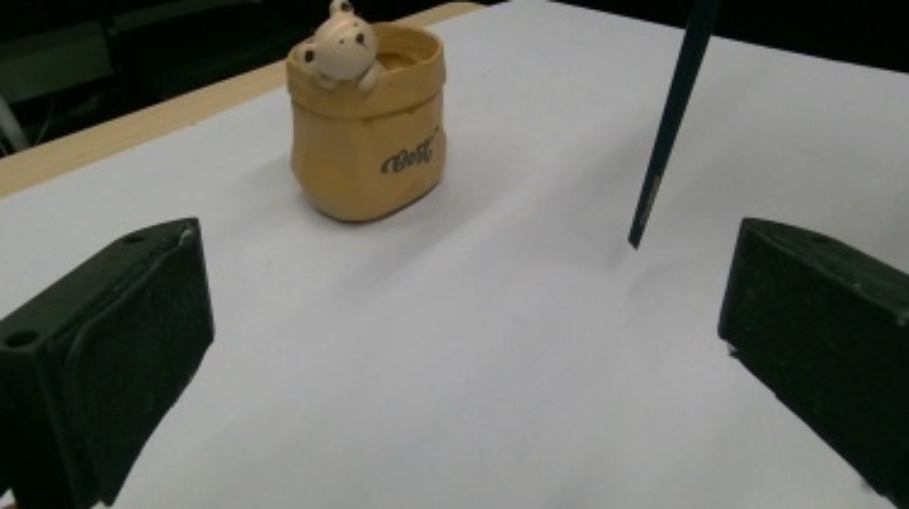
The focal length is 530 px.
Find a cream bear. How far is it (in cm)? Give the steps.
Pixel: (338, 52)
Edge pixels: (320, 26), (373, 85)
Size in pixels = √((373 − 320)² + (85 − 26)²) = 79 px
Actual size ≈ 3.2 cm
Depth = focal length × actual size ÷ size in pixels = 530 × 3.2 ÷ 79 = 21.5 cm
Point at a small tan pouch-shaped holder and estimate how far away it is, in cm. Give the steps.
Pixel: (369, 139)
Edge pixels: (294, 126), (440, 118)
Size in pixels = √((440 − 294)² + (126 − 118)²) = 146 px
Actual size ≈ 7.2 cm
Depth = focal length × actual size ÷ size in pixels = 530 × 7.2 ÷ 146 = 26.1 cm
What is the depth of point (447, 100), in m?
0.385
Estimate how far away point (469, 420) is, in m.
0.186
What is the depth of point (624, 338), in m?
0.213
